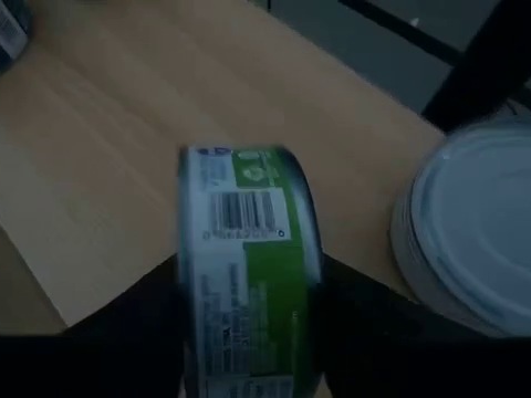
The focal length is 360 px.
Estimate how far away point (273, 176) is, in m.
0.090
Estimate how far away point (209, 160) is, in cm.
9.4
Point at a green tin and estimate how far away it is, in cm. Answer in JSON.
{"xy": [249, 271], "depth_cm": 7.6}
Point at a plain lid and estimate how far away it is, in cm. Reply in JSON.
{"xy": [495, 226], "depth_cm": 12.8}
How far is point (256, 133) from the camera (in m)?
0.190
